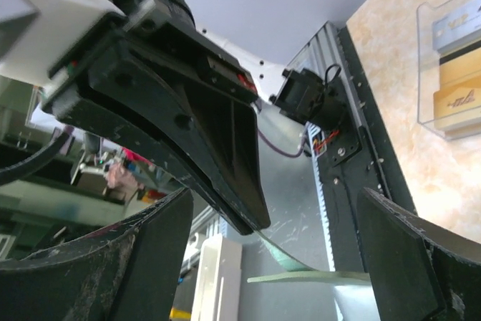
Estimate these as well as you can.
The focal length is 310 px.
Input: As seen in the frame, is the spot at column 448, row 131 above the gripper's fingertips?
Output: Yes.
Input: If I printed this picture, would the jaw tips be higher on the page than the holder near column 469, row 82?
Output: No.
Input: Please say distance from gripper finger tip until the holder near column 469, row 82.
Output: The holder near column 469, row 82 is 343 millimetres away.
